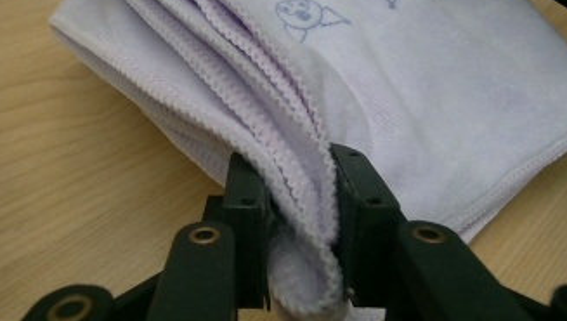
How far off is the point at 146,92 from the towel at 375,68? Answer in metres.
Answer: roughly 0.079 m
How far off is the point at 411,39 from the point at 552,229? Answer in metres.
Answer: roughly 0.118 m
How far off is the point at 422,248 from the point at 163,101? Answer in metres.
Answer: roughly 0.069 m
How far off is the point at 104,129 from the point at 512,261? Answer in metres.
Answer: roughly 0.195 m
